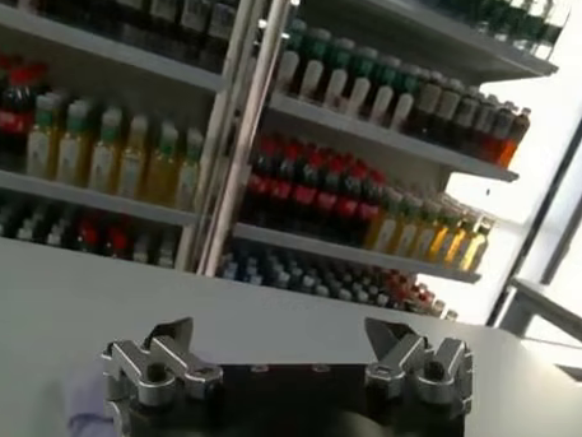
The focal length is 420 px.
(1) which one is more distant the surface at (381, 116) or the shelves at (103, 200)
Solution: The surface at (381, 116)
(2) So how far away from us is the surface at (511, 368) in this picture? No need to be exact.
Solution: About 66 cm
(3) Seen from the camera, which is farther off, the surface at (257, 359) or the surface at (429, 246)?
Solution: The surface at (429, 246)
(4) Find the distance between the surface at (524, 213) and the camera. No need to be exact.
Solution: About 229 cm
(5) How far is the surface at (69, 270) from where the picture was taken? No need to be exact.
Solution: About 49 cm
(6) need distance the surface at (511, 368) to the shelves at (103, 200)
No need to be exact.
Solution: About 92 cm
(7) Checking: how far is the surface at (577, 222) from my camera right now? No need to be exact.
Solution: About 237 cm
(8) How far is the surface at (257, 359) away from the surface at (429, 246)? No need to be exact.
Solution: About 105 cm
